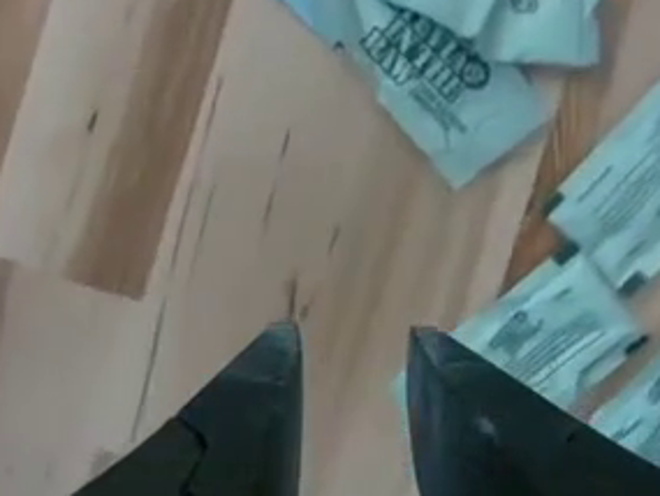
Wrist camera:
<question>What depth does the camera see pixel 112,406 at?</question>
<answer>19.2 centimetres</answer>
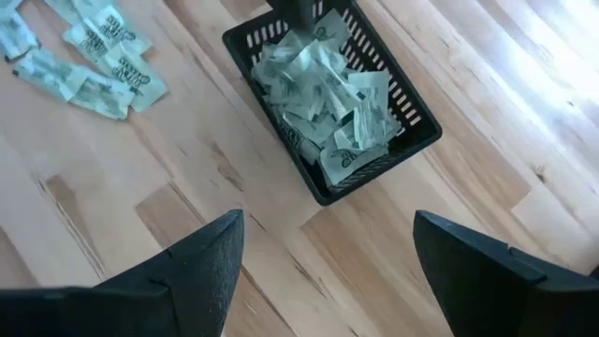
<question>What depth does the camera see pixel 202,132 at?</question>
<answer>27.5 centimetres</answer>
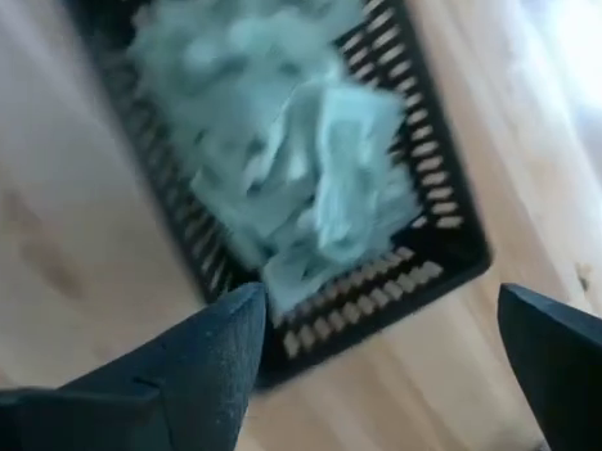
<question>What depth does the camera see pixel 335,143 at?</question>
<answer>16.1 centimetres</answer>
